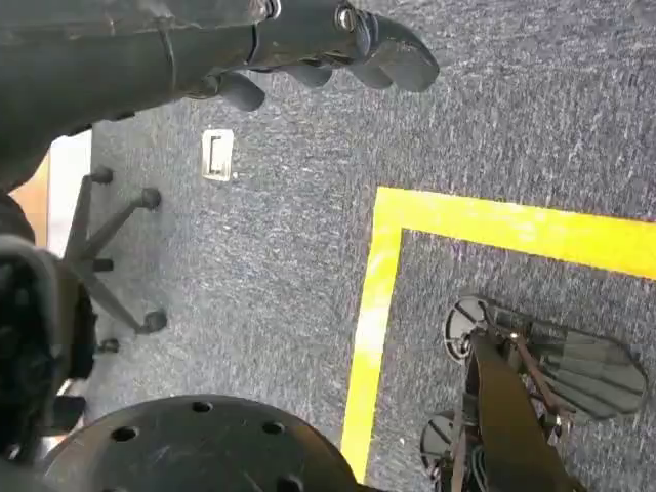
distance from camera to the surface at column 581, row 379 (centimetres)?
I'd estimate 51.8cm.
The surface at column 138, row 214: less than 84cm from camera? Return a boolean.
false
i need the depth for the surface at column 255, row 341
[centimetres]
Maybe 96.6cm.
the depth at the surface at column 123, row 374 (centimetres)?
About 138.3cm from the camera.
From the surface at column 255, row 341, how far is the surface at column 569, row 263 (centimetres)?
Around 65.1cm, point to point.
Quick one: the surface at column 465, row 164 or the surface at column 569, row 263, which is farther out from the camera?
That would be the surface at column 465, row 164.
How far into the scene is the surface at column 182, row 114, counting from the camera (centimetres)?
About 114.5cm from the camera.
